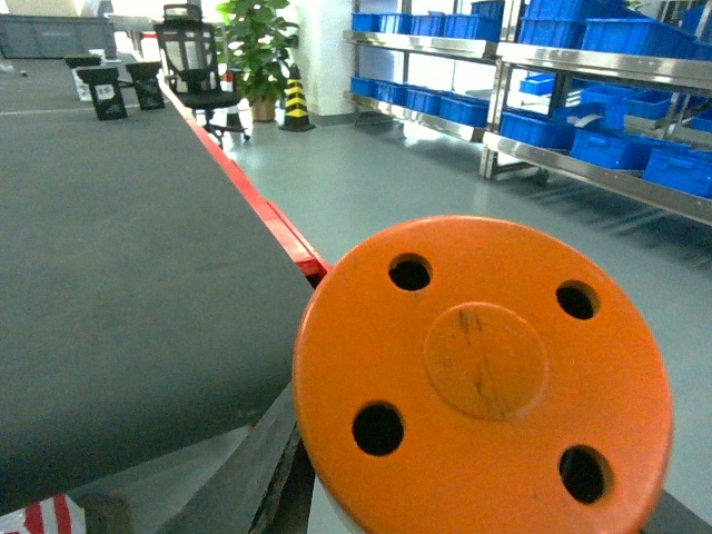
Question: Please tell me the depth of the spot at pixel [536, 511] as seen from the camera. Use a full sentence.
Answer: From the viewpoint of this photo, the spot at pixel [536, 511] is 6.4 centimeters away.

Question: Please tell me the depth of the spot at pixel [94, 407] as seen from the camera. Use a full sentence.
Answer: From the viewpoint of this photo, the spot at pixel [94, 407] is 37.6 centimeters away.

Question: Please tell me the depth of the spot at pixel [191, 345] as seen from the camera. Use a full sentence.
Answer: From the viewpoint of this photo, the spot at pixel [191, 345] is 43.7 centimeters away.

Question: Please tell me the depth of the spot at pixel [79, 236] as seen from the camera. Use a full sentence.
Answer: From the viewpoint of this photo, the spot at pixel [79, 236] is 63.0 centimeters away.

